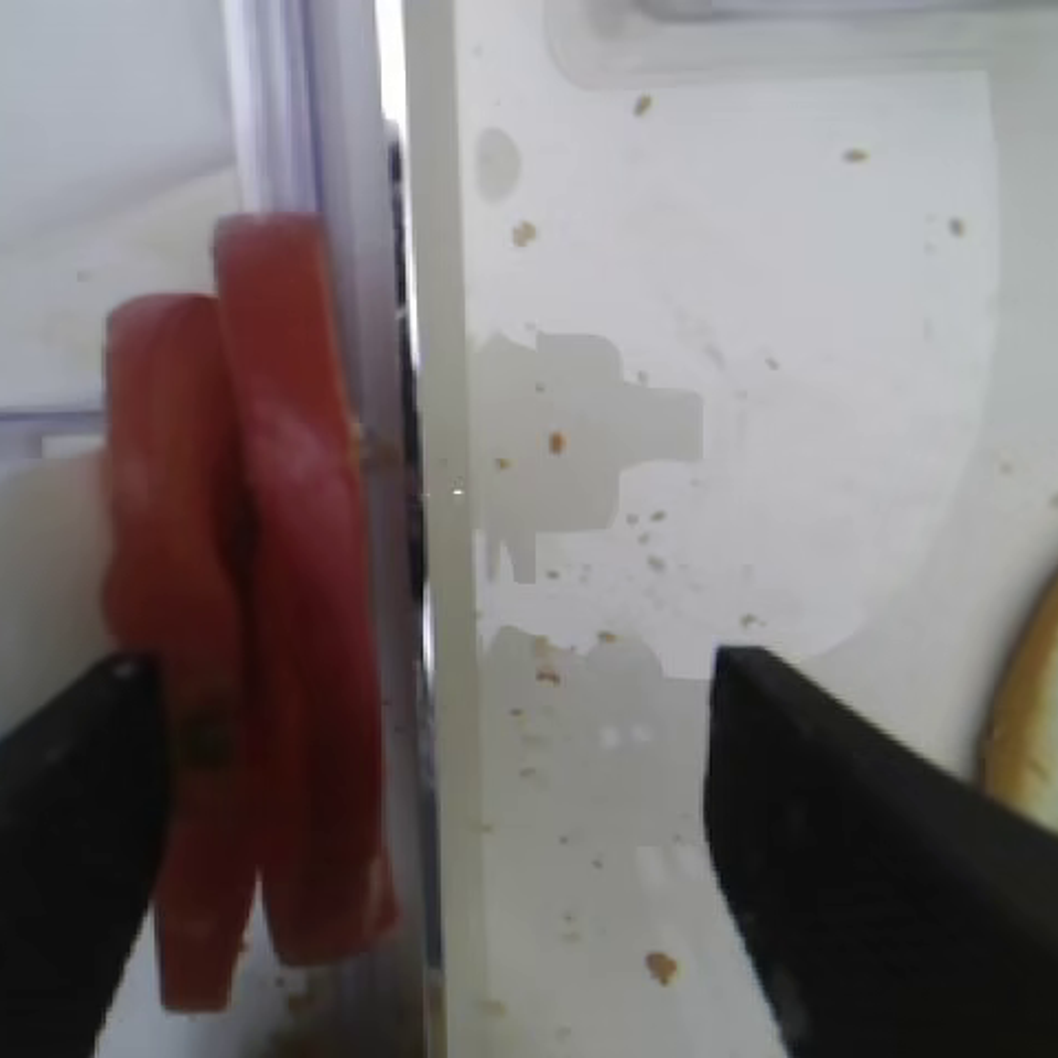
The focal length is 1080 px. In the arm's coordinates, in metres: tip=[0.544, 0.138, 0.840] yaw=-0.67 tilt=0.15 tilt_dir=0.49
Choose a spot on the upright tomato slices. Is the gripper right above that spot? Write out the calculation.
Upright tomato slices: at (256, 598)
Spot straight below the gripper: (413, 568)
Offset right in the picture ≈ -0.020 m
Offset up in the picture ≈ 0.015 m (measured parallel to the ground, though from here the point appears below the landing spot)
Picture right, in the arm's axes = (cos(yaw), sin(yaw)) = (cos(-0.67), sin(-0.67)) = (0.784, -0.621)
Picture up, in the arm's axes = (-sin(yaw), cos(yaw)) = (0.621, 0.784)
Move = offset right × picture right + offset up × picture up = -0.020 × (0.784, -0.621) + 0.015 × (0.621, 0.784) = (-0.006, 0.024) m
Target = tip + move = (0.544, 0.138) + (-0.006, 0.024) = (0.538, 0.162) m
Distance to move = √((-0.006)² + 0.024²) = 0.025 m
Lined up (within 0.02 m)? 0.025 ≥ 0.02, so no
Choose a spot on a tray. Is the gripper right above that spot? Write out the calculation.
Tray: at (717, 441)
Spot straight below the gripper: (413, 568)
Offset right in the picture ≈ 0.049 m
Offset up in the picture ≈ 0.021 m
Picture right, in the arm's axes = (cos(yaw), sin(yaw)) = (cos(-0.67), sin(-0.67)) = (0.784, -0.621)
Picture up, in the arm's axes = (-sin(yaw), cos(yaw)) = (0.621, 0.784)
Move = offset right × picture right + offset up × picture up = 0.049 × (0.784, -0.621) + 0.021 × (0.621, 0.784) = (0.051, -0.014) m
Target = tip + move = (0.544, 0.138) + (0.051, -0.014) = (0.595, 0.124) m
Distance to move = √(0.051² + (-0.014)²) = 0.053 m
Lined up (within 0.02 m)? 0.053 ≥ 0.02, so no
